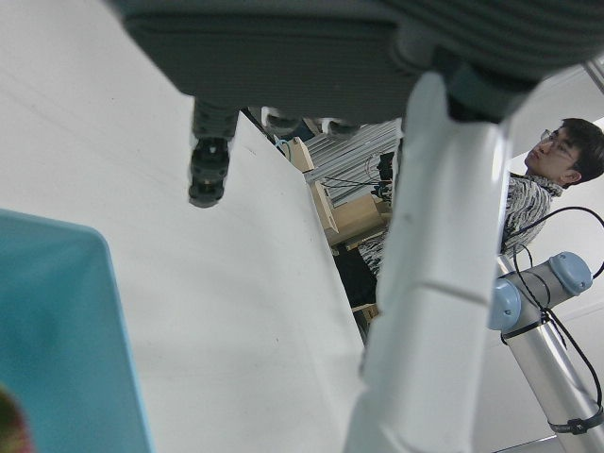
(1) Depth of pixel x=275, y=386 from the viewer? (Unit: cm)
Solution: About 66.3 centimetres
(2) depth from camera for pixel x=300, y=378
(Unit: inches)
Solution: About 30.2 inches
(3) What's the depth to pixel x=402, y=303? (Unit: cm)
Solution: About 8.2 centimetres
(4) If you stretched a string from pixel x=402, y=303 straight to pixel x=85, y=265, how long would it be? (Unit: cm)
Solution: About 26.0 centimetres
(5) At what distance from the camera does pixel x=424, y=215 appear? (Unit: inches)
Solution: About 3.3 inches
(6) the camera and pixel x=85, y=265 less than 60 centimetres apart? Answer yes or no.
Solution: Yes
